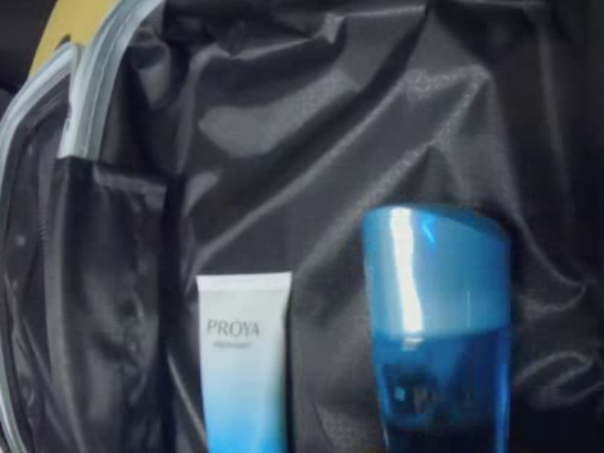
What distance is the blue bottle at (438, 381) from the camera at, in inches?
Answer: 4.4
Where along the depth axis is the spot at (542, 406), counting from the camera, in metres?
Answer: 0.146
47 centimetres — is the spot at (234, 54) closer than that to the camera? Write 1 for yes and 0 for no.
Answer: 1
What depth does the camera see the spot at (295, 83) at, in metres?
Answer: 0.232
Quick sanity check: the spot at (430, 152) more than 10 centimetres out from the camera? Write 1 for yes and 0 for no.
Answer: 1
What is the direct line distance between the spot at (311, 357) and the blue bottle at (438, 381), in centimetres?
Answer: 10.2
